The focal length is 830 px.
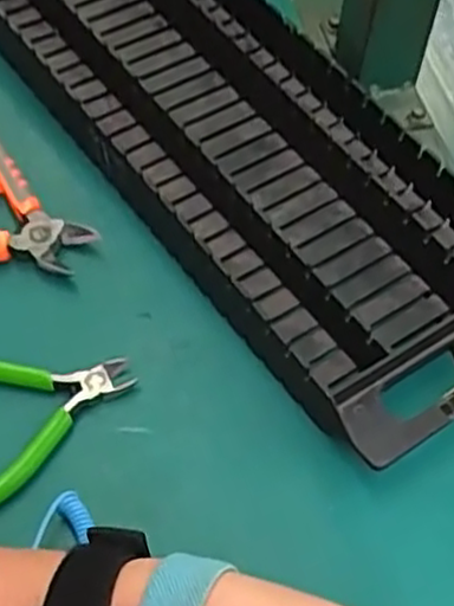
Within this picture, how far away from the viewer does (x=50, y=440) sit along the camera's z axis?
36.3 centimetres

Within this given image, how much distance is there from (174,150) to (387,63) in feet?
0.439

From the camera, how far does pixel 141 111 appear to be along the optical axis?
0.487m

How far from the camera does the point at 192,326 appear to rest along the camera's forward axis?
412 mm

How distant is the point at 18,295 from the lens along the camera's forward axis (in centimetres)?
43.5

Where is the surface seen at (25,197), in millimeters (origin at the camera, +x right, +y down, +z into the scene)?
(-102, -51, 446)

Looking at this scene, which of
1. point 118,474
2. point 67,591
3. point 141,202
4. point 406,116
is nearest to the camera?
point 67,591

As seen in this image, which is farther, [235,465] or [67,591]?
[235,465]

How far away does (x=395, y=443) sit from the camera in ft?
1.166

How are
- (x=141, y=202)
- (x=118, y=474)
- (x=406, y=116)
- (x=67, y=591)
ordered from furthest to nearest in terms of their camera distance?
(x=406, y=116) > (x=141, y=202) > (x=118, y=474) > (x=67, y=591)

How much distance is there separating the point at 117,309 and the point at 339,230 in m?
0.123

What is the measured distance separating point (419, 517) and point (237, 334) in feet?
0.408

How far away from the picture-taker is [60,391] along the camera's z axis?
38.6cm

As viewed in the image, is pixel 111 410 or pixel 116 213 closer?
pixel 111 410

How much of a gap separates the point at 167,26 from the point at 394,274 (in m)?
0.216

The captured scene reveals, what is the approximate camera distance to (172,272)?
0.431 meters

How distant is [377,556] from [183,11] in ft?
1.112

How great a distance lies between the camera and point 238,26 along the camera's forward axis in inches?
20.87

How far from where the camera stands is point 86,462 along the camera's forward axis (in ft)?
1.199

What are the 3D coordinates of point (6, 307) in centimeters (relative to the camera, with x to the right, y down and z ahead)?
(-11.2, 0.4, 43.3)

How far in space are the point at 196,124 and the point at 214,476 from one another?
0.213 metres

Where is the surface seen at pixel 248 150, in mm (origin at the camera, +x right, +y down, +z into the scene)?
(13, -81, 482)

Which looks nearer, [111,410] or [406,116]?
[111,410]
